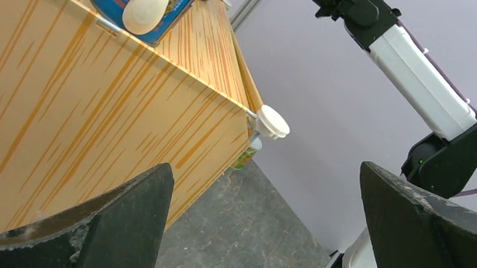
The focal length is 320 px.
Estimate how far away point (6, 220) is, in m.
0.299
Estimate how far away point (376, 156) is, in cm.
86.4
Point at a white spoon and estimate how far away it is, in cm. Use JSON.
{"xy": [144, 11], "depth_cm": 23.1}
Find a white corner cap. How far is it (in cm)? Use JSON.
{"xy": [270, 125], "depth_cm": 28.6}
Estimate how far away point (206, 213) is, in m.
0.635
